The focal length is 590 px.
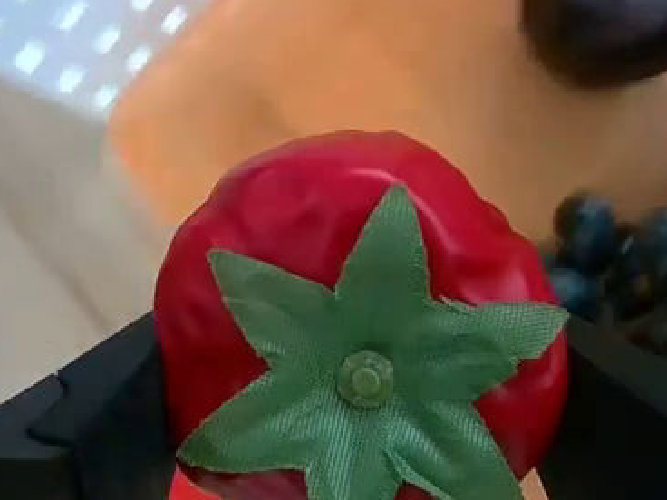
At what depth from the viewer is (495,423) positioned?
7.6 centimetres

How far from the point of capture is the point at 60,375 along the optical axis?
2.84 inches

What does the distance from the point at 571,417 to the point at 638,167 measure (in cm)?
14.6

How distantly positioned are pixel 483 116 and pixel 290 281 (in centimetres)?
16.4

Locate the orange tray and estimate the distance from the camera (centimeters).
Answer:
(452,105), 22.1 centimeters

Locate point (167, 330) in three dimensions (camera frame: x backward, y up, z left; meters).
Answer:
(-0.081, -0.011, 0.023)

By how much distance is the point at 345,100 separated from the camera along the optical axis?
23.2 centimetres

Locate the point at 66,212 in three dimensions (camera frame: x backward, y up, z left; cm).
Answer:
(-26.1, 1.7, 12.2)

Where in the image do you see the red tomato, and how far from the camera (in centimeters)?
(359, 363), 7.4 centimeters

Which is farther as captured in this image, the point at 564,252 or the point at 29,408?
the point at 564,252

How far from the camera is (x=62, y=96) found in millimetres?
207

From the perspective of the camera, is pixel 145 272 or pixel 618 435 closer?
pixel 618 435

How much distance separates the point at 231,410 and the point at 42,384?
23mm

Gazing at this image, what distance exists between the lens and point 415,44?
0.227m

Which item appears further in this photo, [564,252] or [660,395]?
[564,252]

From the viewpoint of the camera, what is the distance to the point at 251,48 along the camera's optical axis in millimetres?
237

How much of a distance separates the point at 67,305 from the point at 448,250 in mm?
225

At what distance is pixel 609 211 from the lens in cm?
17.2

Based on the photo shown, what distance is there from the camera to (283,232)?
0.253ft
